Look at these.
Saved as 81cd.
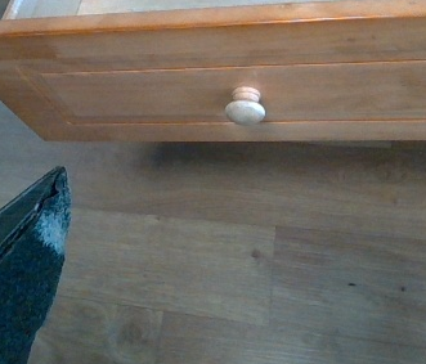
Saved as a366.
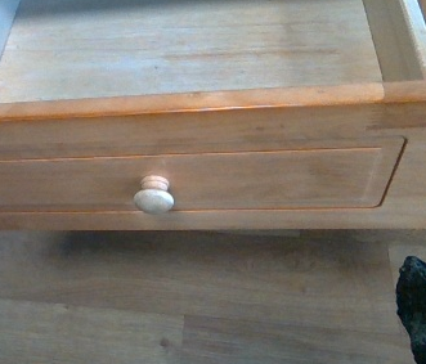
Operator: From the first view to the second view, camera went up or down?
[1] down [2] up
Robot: 2
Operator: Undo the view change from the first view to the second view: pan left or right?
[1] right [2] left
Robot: 2
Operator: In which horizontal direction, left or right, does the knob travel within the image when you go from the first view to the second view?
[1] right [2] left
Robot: 2
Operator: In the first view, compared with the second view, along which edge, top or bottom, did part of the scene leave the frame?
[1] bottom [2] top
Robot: 2
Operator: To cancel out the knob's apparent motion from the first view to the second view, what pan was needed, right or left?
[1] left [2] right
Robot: 1
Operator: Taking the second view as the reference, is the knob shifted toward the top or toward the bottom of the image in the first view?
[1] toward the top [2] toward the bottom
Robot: 1
